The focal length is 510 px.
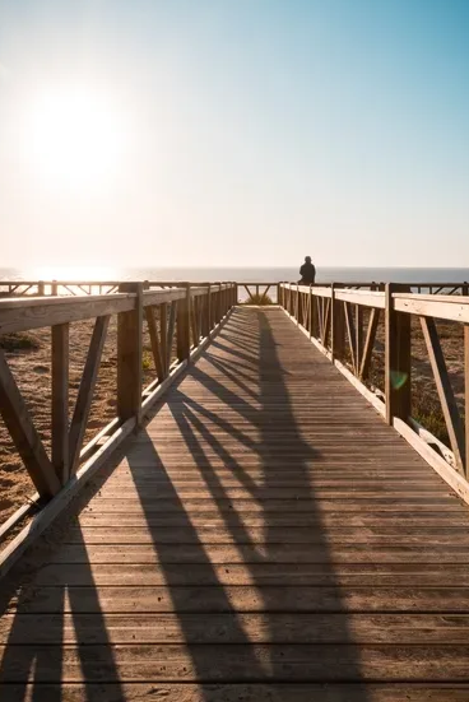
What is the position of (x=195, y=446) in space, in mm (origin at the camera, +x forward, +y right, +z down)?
(3913, -287, 714)

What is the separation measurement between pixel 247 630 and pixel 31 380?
6.58 meters

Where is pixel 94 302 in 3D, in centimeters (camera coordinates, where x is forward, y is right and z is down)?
(321, -87, -30)

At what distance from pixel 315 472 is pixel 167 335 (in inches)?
124

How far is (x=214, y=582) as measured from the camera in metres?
2.10

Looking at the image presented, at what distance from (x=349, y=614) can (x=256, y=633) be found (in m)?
0.35

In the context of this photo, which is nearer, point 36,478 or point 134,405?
point 36,478

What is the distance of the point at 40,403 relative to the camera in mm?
6255

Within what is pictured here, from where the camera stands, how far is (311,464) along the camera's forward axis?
3.50 meters

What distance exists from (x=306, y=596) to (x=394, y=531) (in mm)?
731

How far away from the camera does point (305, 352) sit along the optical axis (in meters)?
8.87

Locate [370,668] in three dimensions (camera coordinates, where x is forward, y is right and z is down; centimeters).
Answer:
(164, 42, 98)

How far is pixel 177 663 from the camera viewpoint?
1677 mm

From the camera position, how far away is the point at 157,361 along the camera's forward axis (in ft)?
18.5

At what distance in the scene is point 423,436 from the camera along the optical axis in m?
3.80

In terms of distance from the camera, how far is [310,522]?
262 cm

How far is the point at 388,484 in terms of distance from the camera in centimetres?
312

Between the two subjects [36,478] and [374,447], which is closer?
[36,478]

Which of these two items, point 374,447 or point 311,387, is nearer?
point 374,447

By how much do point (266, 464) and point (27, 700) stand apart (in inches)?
84.2

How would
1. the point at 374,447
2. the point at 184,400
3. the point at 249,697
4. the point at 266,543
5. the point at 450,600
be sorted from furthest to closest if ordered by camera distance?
the point at 184,400
the point at 374,447
the point at 266,543
the point at 450,600
the point at 249,697

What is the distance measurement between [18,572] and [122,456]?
149 cm

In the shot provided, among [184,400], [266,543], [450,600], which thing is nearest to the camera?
[450,600]
